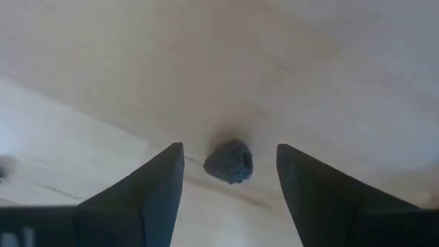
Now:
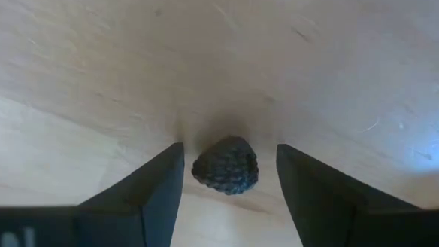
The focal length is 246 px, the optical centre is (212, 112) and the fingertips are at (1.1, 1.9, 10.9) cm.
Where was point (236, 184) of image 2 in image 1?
[237, 176]
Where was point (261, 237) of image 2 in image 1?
[264, 230]
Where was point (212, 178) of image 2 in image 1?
[218, 170]
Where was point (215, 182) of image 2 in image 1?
[221, 174]
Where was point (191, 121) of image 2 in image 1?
[201, 128]
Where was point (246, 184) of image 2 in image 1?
[246, 177]
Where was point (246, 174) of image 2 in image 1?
[245, 168]
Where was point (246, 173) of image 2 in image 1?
[245, 168]
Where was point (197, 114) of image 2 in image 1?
[205, 124]
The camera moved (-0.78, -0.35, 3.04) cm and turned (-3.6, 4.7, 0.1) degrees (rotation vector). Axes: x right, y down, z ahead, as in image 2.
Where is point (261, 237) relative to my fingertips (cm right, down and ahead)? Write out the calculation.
Match in image 1: (264, 230)
Lens distortion: small
Without the rotation = (264, 230) rotated by (3.6, -4.7, -0.1) degrees = (242, 210)
Parallax in y = 210 - 237 = -27 px
Pixels from centre = 210 - 112 = 98 px
Depth = (focal length · move down - pixels from centre · move ahead) / parallax = (246 · (-0.35) - 98 · 3.04) / (-27) = (-86.1 - 297.92) / (-27) = -384.02 / (-27) = 14.2 cm
Right of the camera = (x - centre x) · depth / focal length = (261 - 212) · 14.2 / 246 = 2.8 cm
Down from the camera = (y - centre y) · depth / focal length = (237 - 112) · 14.2 / 246 = 7.2 cm
Offset = (right, down, depth) - fingertips = (2.8, 7.2, 14.2) - (1.1, 1.9, 10.9) = (1.7, 5.3, 3.3) cm
Between the fingers? no
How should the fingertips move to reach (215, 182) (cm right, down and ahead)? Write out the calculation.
Match in image 1: (221, 174)
Lens distortion: small
Without the rotation = (221, 174) rotated by (3.6, -4.7, -0.1) degrees = (201, 158)
Parallax in y = 158 - 182 = -24 px
Pixels from centre = 158 - 112 = 46 px
Depth = (focal length · move down - pixels from centre · move ahead) / parallax = (246 · (-0.35) - 46 · 3.04) / (-24) = (-86.1 - 139.84) / (-24) = -225.94 / (-24) = 9.4 cm
Right of the camera = (x - centre x) · depth / focal length = (215 - 212) · 9.4 / 246 = 0.1 cm
Down from the camera = (y - centre y) · depth / focal length = (182 - 112) · 9.4 / 246 = 2.7 cm
Offset = (right, down, depth) - fingertips = (0.1, 2.7, 9.4) - (1.1, 1.9, 10.9) = (-1.0, 0.8, -1.5) cm
Between the fingers? yes
